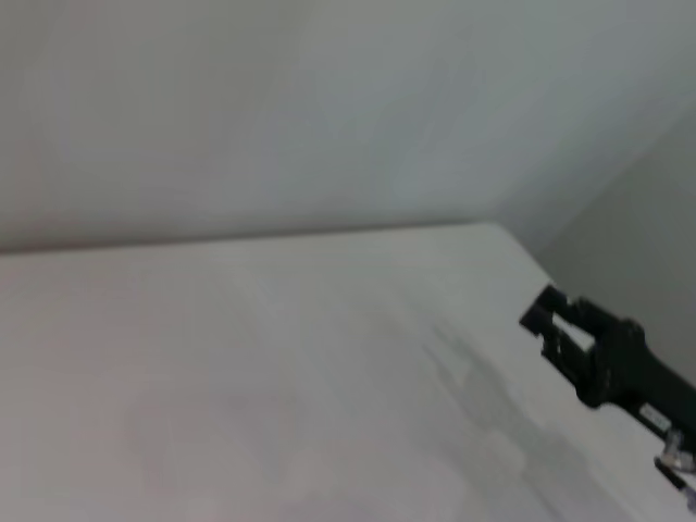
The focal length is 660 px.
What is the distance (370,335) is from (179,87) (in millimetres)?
242

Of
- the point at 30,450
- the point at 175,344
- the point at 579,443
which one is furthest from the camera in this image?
the point at 579,443

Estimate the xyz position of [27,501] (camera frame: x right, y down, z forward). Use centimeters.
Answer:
(-13.8, 10.5, 29.4)

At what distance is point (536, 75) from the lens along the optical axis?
60.7 centimetres

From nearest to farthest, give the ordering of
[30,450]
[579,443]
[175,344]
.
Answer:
[30,450], [175,344], [579,443]

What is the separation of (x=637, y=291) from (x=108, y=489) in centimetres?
84.6

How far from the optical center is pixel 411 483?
1.421 ft

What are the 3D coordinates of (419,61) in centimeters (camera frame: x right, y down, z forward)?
(5.7, -14.9, 48.8)

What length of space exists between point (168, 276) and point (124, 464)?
0.143 meters

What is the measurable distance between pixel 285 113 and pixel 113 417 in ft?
0.728

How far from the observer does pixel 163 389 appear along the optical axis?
37.6cm

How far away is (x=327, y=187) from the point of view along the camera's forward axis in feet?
1.816

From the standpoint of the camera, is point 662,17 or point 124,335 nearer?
point 124,335

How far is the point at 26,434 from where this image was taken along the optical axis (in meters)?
0.315

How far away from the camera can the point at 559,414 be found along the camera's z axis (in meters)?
0.598

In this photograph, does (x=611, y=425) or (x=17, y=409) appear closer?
(x=17, y=409)

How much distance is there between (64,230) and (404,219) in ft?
1.199

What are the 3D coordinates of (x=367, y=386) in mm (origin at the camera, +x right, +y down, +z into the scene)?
(19, 88, 475)

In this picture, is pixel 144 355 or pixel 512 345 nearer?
pixel 144 355

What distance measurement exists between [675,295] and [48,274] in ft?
2.738

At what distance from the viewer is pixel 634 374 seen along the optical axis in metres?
0.437

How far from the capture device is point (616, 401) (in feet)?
1.449

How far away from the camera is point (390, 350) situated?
52.3cm
